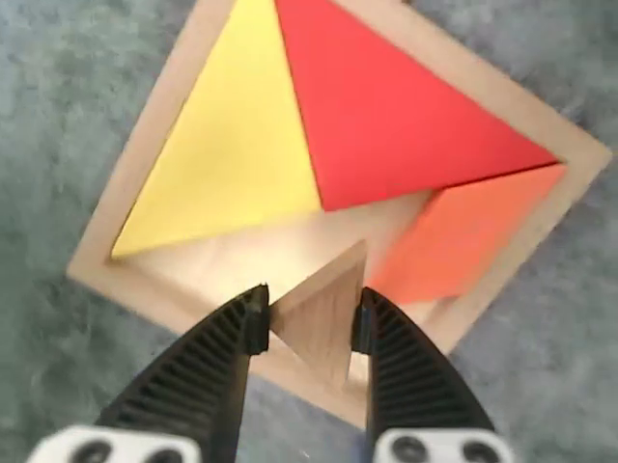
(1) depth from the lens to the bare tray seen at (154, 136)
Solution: It's about 129 millimetres away.
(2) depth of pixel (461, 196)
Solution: It's about 129 millimetres away.
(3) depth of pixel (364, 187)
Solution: It's about 129 millimetres away.
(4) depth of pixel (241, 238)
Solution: It's about 145 millimetres away.
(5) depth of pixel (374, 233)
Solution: It's about 138 millimetres away.
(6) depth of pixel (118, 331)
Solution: It's about 157 millimetres away.
